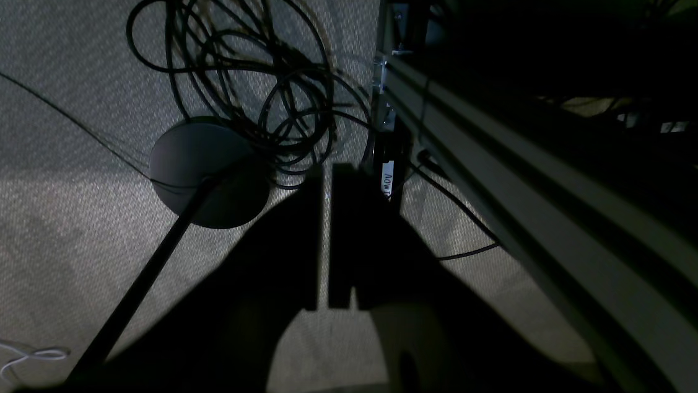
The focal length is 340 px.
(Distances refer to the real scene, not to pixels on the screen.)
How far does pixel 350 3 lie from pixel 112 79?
11.87 inches

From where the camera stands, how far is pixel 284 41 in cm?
41.4

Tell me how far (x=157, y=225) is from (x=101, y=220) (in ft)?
0.257

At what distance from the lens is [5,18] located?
1.191 feet

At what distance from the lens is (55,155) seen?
433 millimetres

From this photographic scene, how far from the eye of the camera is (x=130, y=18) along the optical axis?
1.240ft

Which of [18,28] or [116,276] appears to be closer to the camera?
[18,28]

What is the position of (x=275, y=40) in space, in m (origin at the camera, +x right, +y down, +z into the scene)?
(-0.089, -0.189, 0.413)

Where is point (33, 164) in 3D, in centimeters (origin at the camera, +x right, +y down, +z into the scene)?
(-42.2, -4.3, 43.4)

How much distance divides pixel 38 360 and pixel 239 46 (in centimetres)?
66.8

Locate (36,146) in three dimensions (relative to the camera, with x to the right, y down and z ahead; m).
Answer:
(-0.407, -0.065, 0.425)

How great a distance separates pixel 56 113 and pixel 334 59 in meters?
0.355

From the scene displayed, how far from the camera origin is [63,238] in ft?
1.595

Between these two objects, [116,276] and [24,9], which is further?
[116,276]

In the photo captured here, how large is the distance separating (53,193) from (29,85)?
0.478 ft

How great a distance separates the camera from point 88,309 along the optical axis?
55.2cm

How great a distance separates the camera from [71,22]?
37.3 centimetres

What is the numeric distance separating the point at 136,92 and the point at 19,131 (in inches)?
6.33

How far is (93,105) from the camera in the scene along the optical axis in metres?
0.416

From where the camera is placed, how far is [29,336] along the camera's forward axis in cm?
57.3
